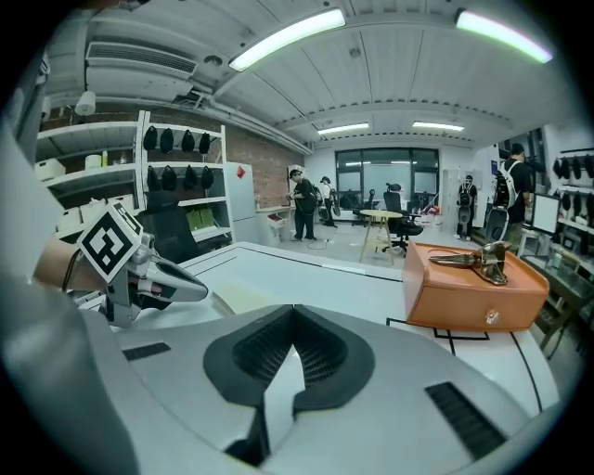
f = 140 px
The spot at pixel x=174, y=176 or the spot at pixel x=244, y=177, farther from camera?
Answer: the spot at pixel x=244, y=177
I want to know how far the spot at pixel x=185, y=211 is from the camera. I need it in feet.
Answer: ~3.7 ft
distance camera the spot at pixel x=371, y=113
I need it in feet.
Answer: ~7.2 ft
